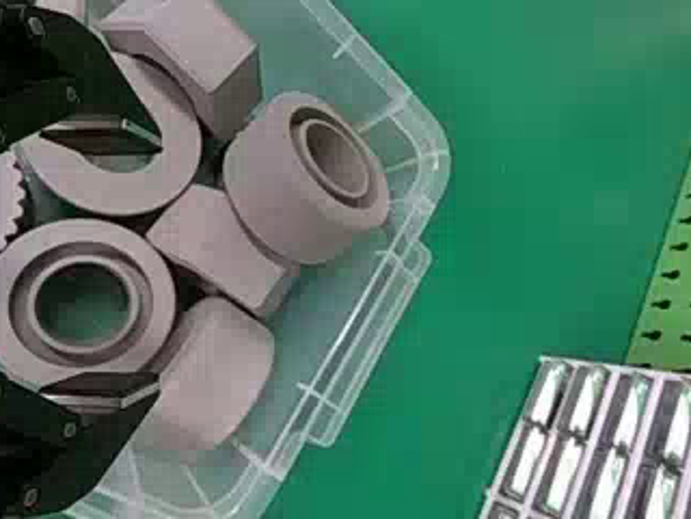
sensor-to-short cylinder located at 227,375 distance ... 27 cm
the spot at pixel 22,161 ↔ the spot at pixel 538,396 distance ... 50 cm
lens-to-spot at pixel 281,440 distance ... 24 cm
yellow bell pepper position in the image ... not visible
